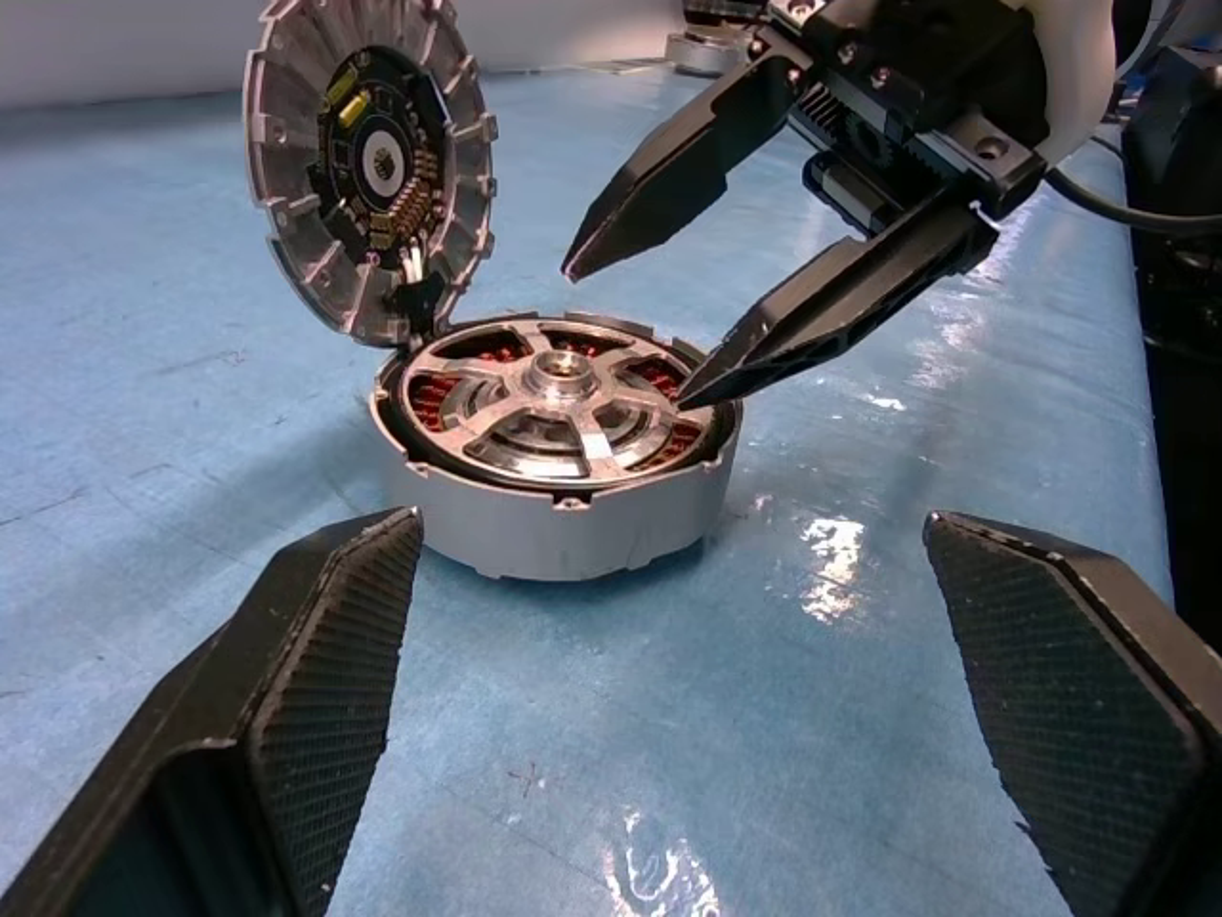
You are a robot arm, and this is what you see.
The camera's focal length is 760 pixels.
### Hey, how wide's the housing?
About 79 mm.

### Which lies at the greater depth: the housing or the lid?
The lid is further away.

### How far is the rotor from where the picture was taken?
It's 190 mm away.

